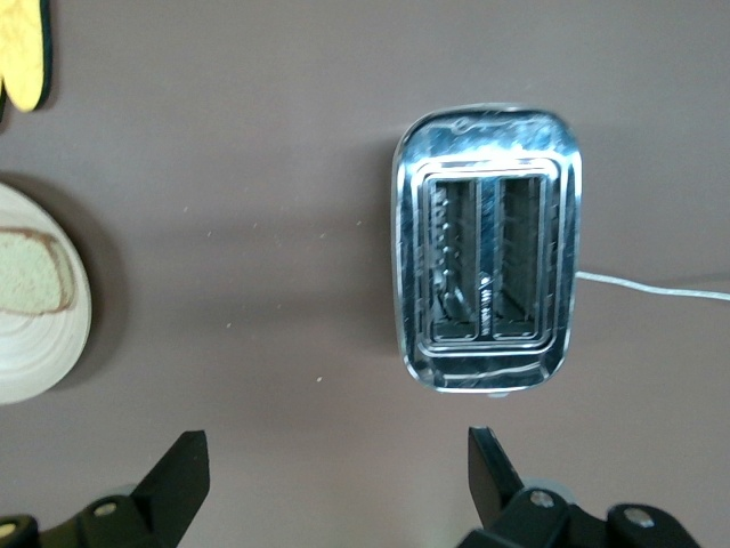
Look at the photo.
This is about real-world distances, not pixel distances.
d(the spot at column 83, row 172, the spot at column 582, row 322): 66.0 cm
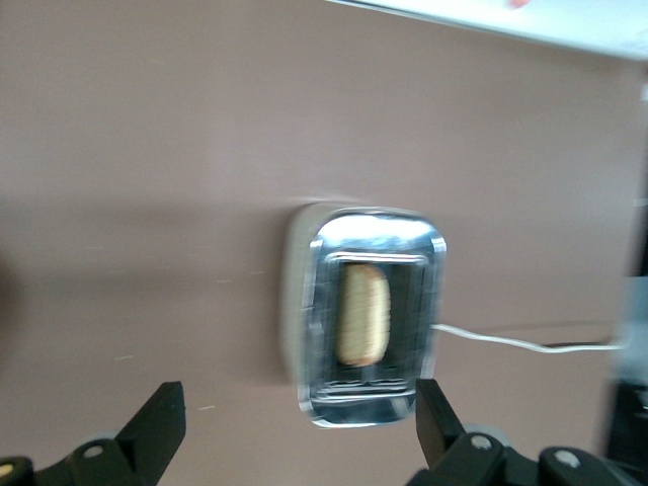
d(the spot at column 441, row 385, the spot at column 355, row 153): 41.6 cm
